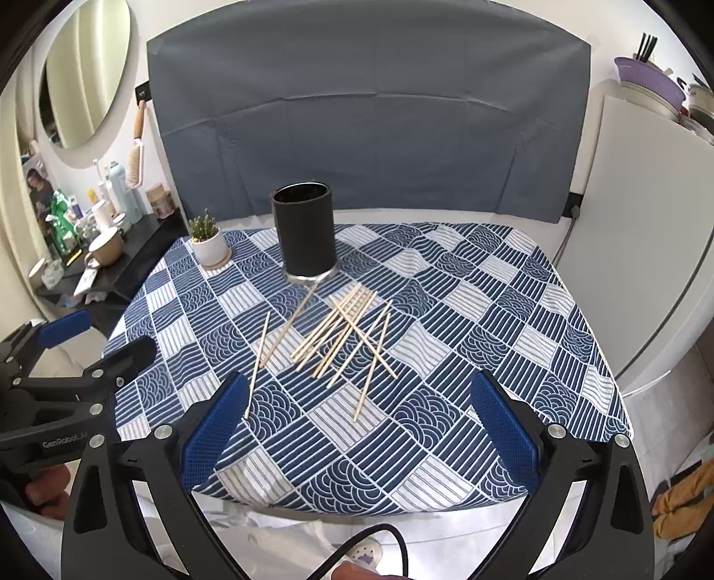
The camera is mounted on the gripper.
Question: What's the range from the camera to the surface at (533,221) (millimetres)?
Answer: Roughly 689 millimetres.

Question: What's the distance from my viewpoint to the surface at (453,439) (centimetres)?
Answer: Roughly 29.4 centimetres.

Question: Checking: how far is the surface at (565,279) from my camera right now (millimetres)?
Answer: Roughly 738 millimetres.

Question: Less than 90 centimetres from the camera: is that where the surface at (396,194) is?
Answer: Yes.

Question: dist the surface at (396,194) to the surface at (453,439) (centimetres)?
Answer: Roughly 57.8 centimetres.

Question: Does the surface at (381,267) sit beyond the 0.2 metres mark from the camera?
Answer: Yes.

